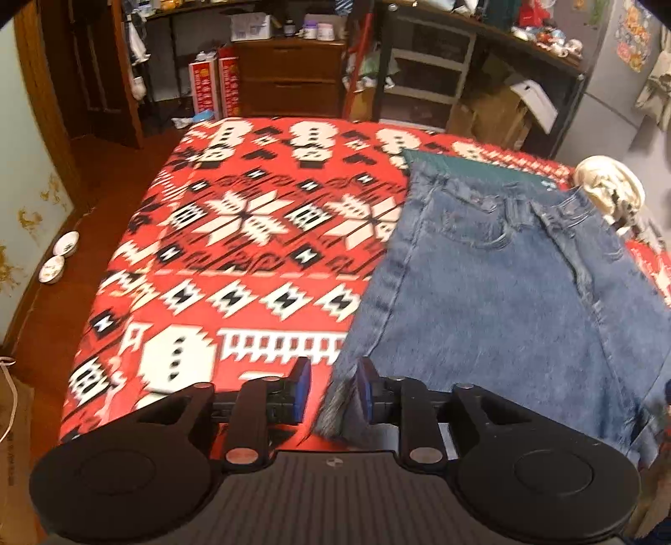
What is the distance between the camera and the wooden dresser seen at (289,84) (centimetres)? Depth: 120.2 centimetres.
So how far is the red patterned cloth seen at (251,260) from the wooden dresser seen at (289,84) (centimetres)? They're about 132.7 centimetres apart.
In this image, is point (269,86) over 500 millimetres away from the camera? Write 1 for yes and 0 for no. 1
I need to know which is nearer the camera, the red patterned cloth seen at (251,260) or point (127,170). The nearer one is the red patterned cloth seen at (251,260).
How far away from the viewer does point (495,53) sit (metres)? That's 1.063 metres.
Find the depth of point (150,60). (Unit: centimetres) Roughly 125.9 centimetres from the viewpoint.
